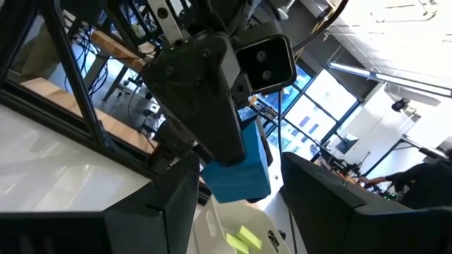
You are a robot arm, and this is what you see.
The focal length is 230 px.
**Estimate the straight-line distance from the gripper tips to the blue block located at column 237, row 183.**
The gap is 1.1 cm.

